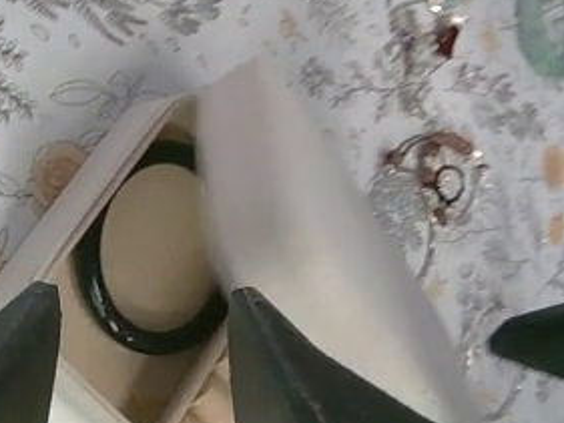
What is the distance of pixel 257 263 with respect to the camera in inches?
9.60

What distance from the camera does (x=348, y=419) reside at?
8.7 cm

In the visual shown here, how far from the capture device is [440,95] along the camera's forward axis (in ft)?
1.403

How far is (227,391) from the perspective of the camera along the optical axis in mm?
276

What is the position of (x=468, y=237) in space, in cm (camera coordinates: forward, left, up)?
(44.6, -10.0, -1.4)

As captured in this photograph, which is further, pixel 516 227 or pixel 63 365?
pixel 516 227

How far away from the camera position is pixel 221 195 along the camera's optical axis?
25.0 cm

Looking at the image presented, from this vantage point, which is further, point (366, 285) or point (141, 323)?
point (141, 323)

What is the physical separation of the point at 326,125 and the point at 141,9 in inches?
4.35

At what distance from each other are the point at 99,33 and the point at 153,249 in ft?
0.259

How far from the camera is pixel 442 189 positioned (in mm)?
425

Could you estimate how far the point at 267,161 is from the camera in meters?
0.248

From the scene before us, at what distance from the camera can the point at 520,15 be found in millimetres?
492

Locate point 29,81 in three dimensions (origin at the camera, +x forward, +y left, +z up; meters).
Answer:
(0.247, 0.083, 0.043)

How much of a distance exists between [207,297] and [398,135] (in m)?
0.152

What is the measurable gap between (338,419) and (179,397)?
0.623ft

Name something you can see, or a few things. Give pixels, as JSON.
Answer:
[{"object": "teal bracelet", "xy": [550, 17]}, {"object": "bangle", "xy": [145, 341]}]

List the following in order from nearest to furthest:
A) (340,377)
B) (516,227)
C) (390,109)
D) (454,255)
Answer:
(340,377) → (390,109) → (454,255) → (516,227)
